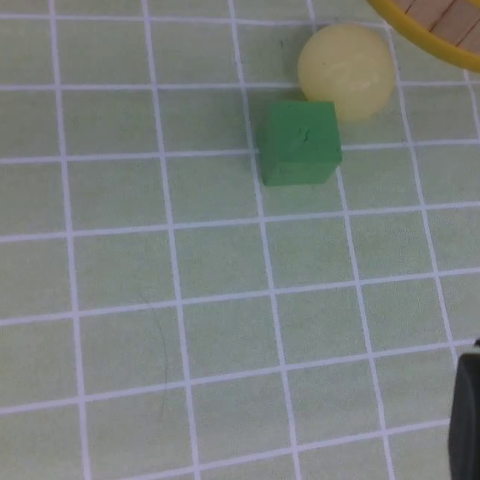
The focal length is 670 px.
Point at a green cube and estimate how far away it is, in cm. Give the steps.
Position in the image: (299, 142)
Endpoints: (297, 101), (301, 184)
Size in the image = sqrt((301 - 297)^2 + (184 - 101)^2) = 83 px
True size ≈ 4.5 cm
Depth = focal length * true size / size in the image = 670 * 4.5 / 83 = 36.3 cm
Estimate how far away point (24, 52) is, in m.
0.347
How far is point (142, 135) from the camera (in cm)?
35.3
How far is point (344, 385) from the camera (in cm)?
34.6
